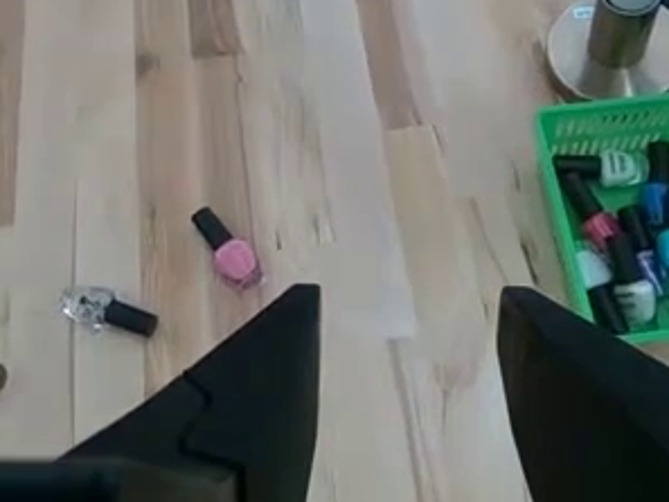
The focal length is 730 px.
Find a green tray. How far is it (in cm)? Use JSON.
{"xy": [613, 122], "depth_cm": 47.7}
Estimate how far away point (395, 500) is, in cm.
42.6
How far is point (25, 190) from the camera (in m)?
0.520
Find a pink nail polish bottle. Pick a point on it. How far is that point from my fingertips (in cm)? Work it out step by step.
Where the fingertips would meet: at (412, 315), depth ≈ 10.9 cm
Pink nail polish bottle: at (237, 264), depth ≈ 48.0 cm
Forward = object depth − fingertip depth = 48.0 − 10.9 = 37.1 cm
Right of the fingertips ≈ -7.9 cm
Down from the fingertips ≈ 3.0 cm
Total distance = √(forward² + right² + down²) = √(37.1² + (-7.9)² + 3.0²) = 38.1 cm
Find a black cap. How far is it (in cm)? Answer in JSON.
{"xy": [658, 151], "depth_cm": 49.4}
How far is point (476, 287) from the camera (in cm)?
47.9
